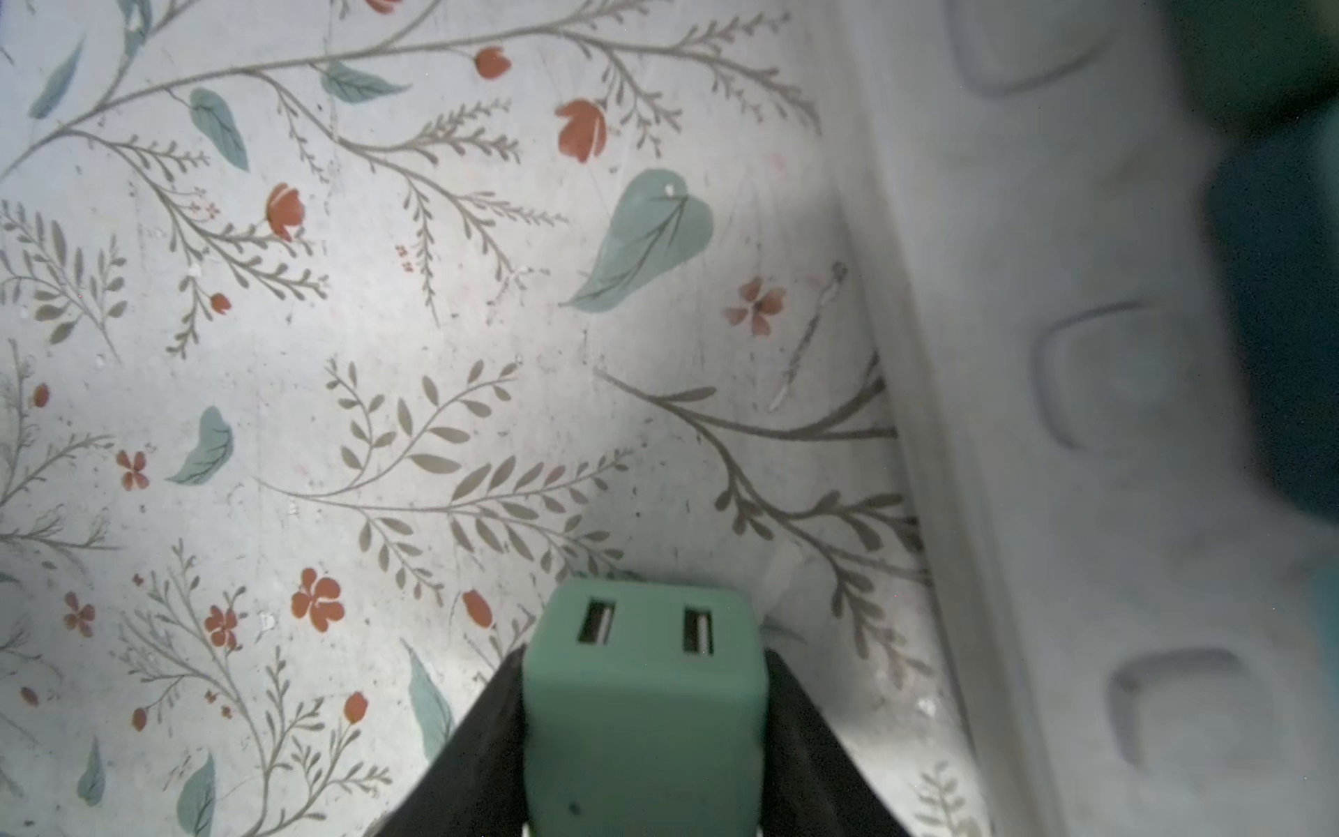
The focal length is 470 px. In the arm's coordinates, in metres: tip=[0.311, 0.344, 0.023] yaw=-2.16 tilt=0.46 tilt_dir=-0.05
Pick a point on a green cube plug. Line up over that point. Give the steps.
Green cube plug: pixel (646, 725)
Where the gripper would land: (639, 675)
Gap right in the picture ≈ 0.006 m
Gap up in the picture ≈ 0.005 m (measured in the arm's xy plane; from this camera angle, the point appears below the landing spot)
Picture right, in the arm's axes = (cos(yaw), sin(yaw)) = (cos(-2.16), sin(-2.16)) = (-0.556, -0.831)
Picture up, in the arm's axes = (-sin(yaw), cos(yaw)) = (0.831, -0.556)
Move = gap right × picture right + gap up × picture up = 0.006 × (-0.556, -0.831) + 0.005 × (0.831, -0.556) = (0.001, -0.008) m
Goal = tip + move = (0.311, 0.344) + (0.001, -0.008) = (0.312, 0.336) m
Length of the move = √(0.001² + (-0.008)²) = 0.008 m
Lined up before the move (within 0.02 m)? 0.008 < 0.02, so yes
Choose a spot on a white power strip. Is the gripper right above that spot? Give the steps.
White power strip: pixel (1051, 290)
Where the gripper would land: (639, 675)
Gap right in the picture ≈ 0.056 m
Gap up in the picture ≈ 0.067 m
Picture right, in the arm's axes = (cos(yaw), sin(yaw)) = (cos(-2.16), sin(-2.16)) = (-0.556, -0.831)
Picture up, in the arm's axes = (-sin(yaw), cos(yaw)) = (0.831, -0.556)
Move = gap right × picture right + gap up × picture up = 0.056 × (-0.556, -0.831) + 0.067 × (0.831, -0.556) = (0.025, -0.084) m
Goal = tip + move = (0.311, 0.344) + (0.025, -0.084) = (0.336, 0.260) m
Length of the move = √(0.025² + (-0.084)²) = 0.088 m
Lined up (within 0.02 m)? 0.088 ≥ 0.02, so no
